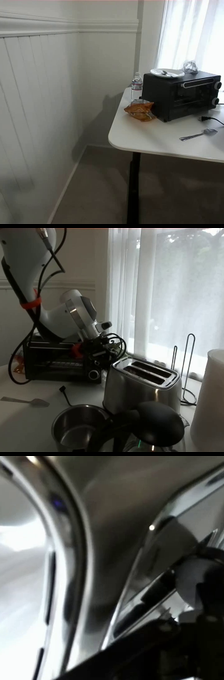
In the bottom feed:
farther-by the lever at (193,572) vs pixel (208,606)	26 millimetres
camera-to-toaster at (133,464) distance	99 millimetres
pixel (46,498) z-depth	86 millimetres
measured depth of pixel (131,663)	100 millimetres
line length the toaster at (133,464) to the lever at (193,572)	81 millimetres
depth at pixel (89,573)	94 millimetres
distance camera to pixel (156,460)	105 millimetres
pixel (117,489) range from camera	92 millimetres
